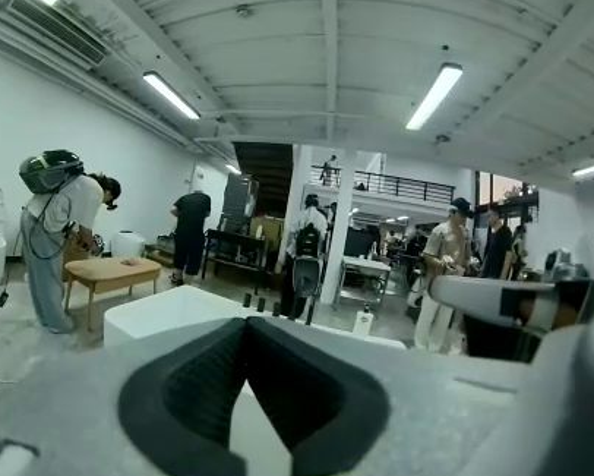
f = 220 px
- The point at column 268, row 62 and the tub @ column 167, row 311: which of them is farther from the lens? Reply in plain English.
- Of the point at column 268, row 62 and the tub @ column 167, row 311, the more remote from the camera is the point at column 268, row 62.
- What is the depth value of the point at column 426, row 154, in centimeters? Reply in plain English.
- Along the camera's viewing axis, the point at column 426, row 154 is 350.9 centimeters out.
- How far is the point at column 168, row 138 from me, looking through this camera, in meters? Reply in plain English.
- The distance from the camera to the point at column 168, row 138 is 3.627 meters.
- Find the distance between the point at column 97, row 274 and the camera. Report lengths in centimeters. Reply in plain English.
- The point at column 97, row 274 appears at a camera distance of 131.6 centimeters.
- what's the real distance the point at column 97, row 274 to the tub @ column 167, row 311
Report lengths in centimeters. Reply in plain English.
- The segment joining the point at column 97, row 274 and the tub @ column 167, row 311 has a length of 94.3 centimeters.
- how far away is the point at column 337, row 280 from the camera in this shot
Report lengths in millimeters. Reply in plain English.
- In this image, the depth of the point at column 337, row 280 is roughly 3581 millimeters.
